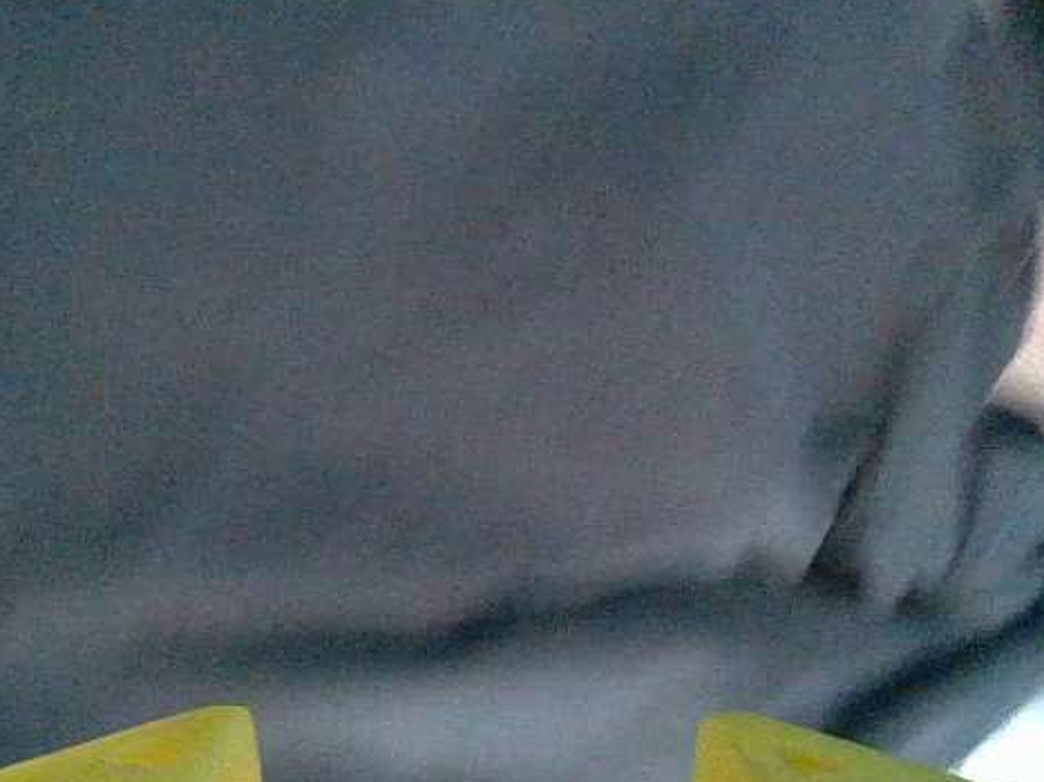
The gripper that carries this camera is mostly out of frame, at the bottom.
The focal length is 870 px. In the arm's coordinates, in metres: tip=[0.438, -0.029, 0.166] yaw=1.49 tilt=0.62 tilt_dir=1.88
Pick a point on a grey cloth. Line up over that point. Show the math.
Grey cloth: pixel (430, 334)
Where the gripper would land: (143, 448)
Gap right in the image ~ 0.081 m
Gap up in the image ~ 0.023 m
Image right, in the arm's axes = (cos(yaw), sin(yaw)) = (cos(1.49), sin(1.49)) = (0.081, 0.997)
Image up, in the arm's axes = (-sin(yaw), cos(yaw)) = (-0.997, 0.081)
Move = gap right * image right + gap up * image up = 0.081 * (0.081, 0.997) + 0.023 * (-0.997, 0.081) = (-0.016, 0.083) m
Goal = tip + move = (0.438, -0.029) + (-0.016, 0.083) = (0.422, 0.054) m
Distance to move = sqrt((-0.016)**2 + 0.083**2) = 0.085 m
Lined up already (within 0.02 m)? 0.085 >= 0.02, so no
